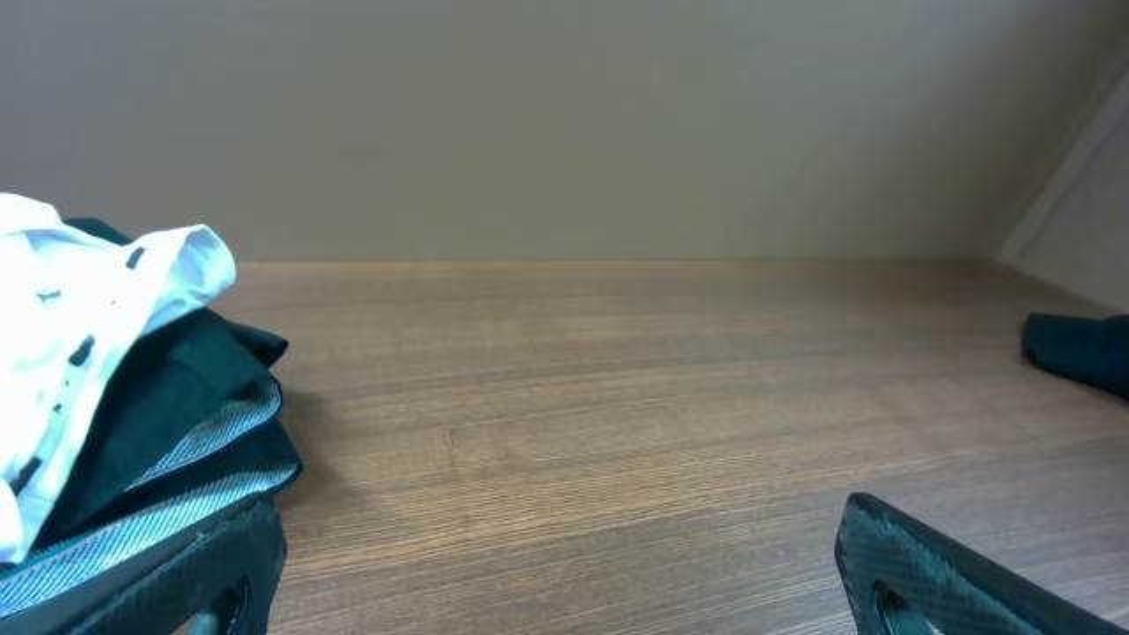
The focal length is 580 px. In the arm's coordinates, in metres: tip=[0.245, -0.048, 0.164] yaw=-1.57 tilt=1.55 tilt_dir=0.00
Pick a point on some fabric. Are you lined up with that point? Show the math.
Fabric: pixel (96, 291)
Spot straight below the gripper: below the picture
Offset right in the picture: about -0.201 m
Offset up in the picture: about 0.159 m
Picture right, in the arm's axes = (cos(yaw), sin(yaw)) = (cos(-1.57), sin(-1.57)) = (0.001, -1.000)
Picture up, in the arm's axes = (-sin(yaw), cos(yaw)) = (1.000, 0.001)
Move = offset right * picture right + offset up * picture up = -0.201 * (0.001, -1.000) + 0.159 * (1.000, 0.001) = (0.159, 0.201) m
Goal = tip + move = (0.245, -0.048) + (0.159, 0.201) = (0.404, 0.153) m
Length of the move = sqrt(0.159^2 + 0.201^2) = 0.256 m
Lined up (within 0.02 m)? 0.256 >= 0.02, so no
